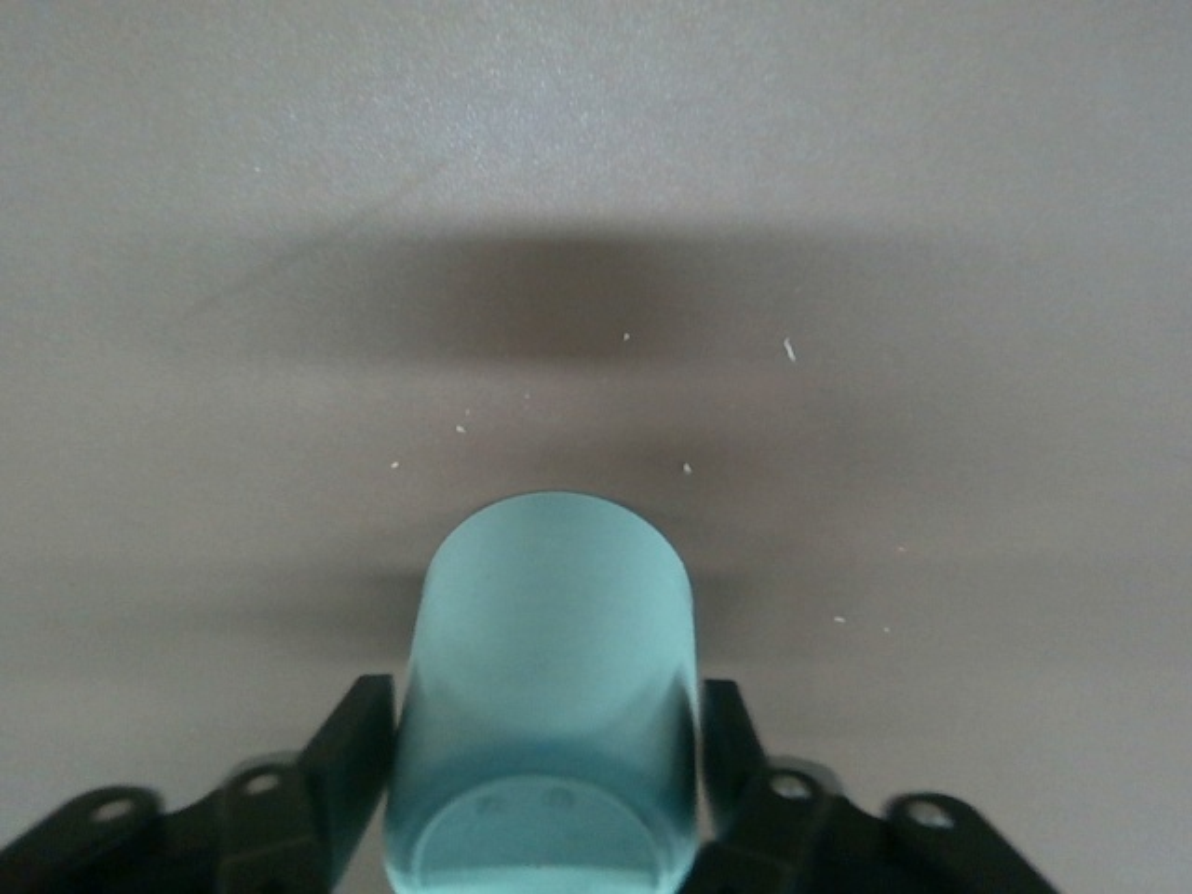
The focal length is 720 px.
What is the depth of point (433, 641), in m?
0.150
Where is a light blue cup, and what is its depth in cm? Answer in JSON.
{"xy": [544, 768], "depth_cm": 11.6}
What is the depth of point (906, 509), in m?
0.194
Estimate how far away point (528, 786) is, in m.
0.115
